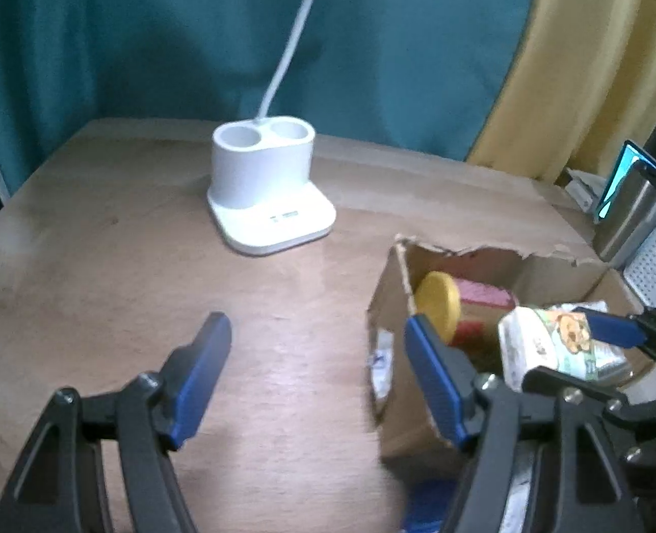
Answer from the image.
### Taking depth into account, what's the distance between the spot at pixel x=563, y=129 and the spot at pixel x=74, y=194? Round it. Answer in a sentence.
Measured in 3D, the distance from the spot at pixel x=563, y=129 to the spot at pixel x=74, y=194 is 70 cm.

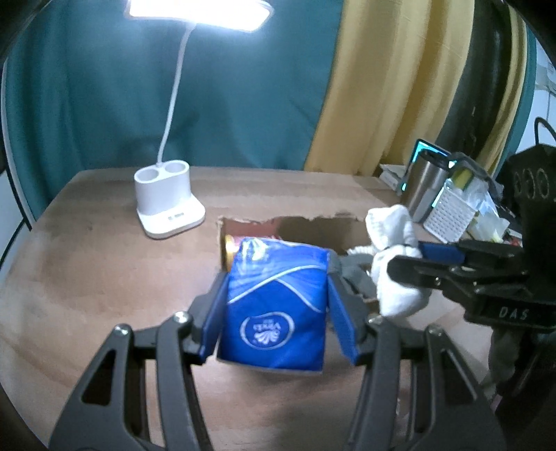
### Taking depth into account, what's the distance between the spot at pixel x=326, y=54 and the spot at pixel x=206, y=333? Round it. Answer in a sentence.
Measured in 3D, the distance from the spot at pixel x=326, y=54 to the spot at pixel x=206, y=333 is 49 cm.

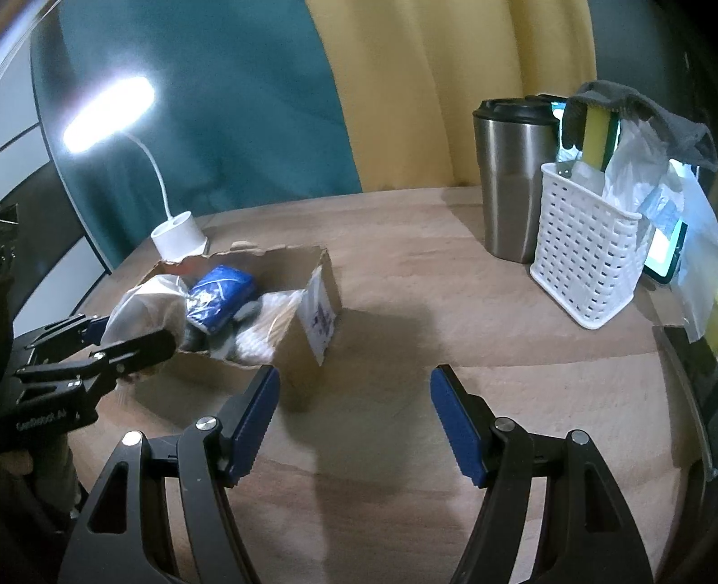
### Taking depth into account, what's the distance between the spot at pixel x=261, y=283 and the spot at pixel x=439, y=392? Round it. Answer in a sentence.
Measured in 3D, the distance from the spot at pixel x=261, y=283 to the spot at pixel x=439, y=392 is 22 cm.

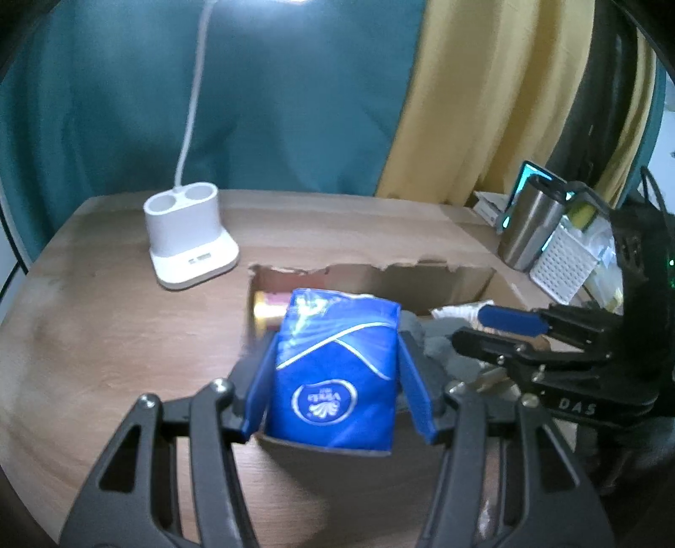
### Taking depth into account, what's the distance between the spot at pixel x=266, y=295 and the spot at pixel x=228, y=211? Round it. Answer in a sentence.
Measured in 3D, the distance from the spot at pixel x=266, y=295 to the spot at pixel x=228, y=211 is 24 cm.

